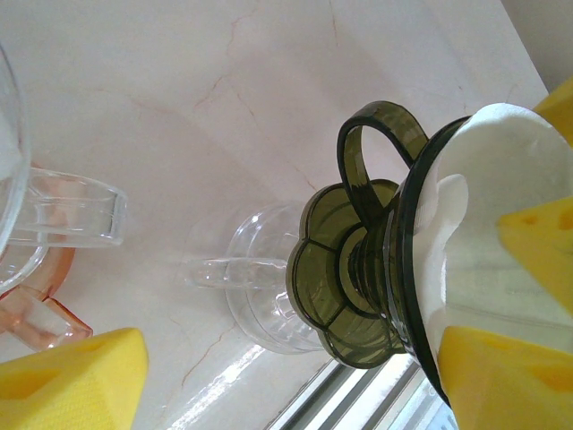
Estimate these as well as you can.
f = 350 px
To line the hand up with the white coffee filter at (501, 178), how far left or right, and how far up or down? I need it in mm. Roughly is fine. 74 millimeters to the right / 30 millimeters up
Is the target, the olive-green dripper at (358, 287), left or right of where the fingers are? right
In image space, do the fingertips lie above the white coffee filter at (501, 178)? no
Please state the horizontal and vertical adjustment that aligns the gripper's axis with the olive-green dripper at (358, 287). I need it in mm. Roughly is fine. 32 millimeters to the right / 33 millimeters down
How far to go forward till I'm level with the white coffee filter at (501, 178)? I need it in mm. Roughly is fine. 47 millimeters
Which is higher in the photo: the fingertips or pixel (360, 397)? the fingertips
